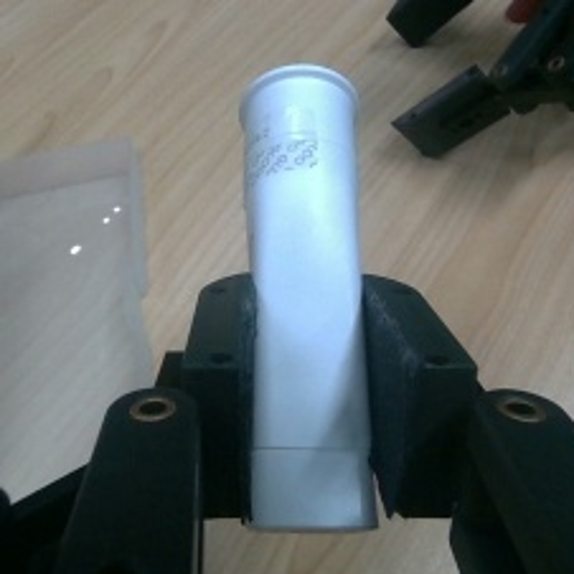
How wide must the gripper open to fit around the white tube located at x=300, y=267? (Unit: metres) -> Edge to edge, the white tube located at x=300, y=267 spans 0.019m.
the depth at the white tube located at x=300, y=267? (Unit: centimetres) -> The z-distance from the camera to the white tube located at x=300, y=267 is 10.0cm.
